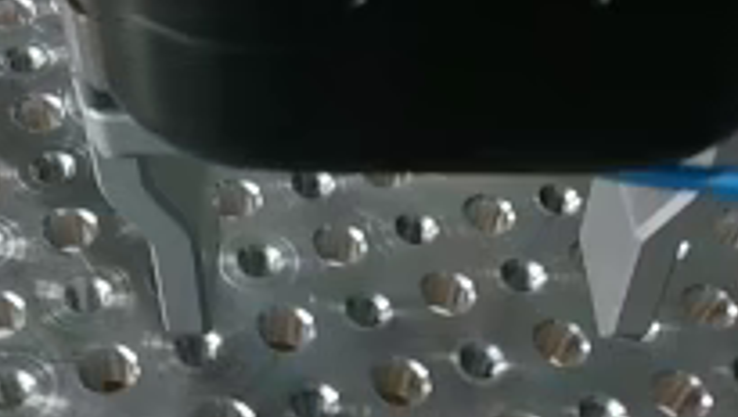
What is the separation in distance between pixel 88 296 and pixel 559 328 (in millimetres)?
77

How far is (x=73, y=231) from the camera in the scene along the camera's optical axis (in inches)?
7.08

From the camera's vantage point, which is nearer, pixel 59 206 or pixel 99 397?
pixel 99 397

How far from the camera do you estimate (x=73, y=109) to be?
0.647 feet

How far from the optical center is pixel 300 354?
0.170m

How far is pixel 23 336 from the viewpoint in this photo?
165 mm

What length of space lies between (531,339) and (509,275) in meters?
0.015

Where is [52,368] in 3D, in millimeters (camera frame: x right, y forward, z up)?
(-48, 162, -24)

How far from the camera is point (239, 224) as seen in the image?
18.5 cm

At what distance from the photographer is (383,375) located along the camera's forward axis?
17.2 centimetres

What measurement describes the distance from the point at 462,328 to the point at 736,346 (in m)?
0.046

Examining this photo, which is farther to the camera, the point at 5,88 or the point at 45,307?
the point at 5,88

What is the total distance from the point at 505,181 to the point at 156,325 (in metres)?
0.069

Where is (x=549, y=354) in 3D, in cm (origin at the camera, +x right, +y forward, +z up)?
(2.9, 17.8, -2.4)

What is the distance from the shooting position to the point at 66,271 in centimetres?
17.4

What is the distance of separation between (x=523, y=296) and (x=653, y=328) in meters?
0.022

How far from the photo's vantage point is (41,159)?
7.43 inches

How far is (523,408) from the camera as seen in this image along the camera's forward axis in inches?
6.66

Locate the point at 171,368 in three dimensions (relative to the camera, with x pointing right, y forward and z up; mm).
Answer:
(-30, 165, -24)

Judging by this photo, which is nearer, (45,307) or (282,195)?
(45,307)
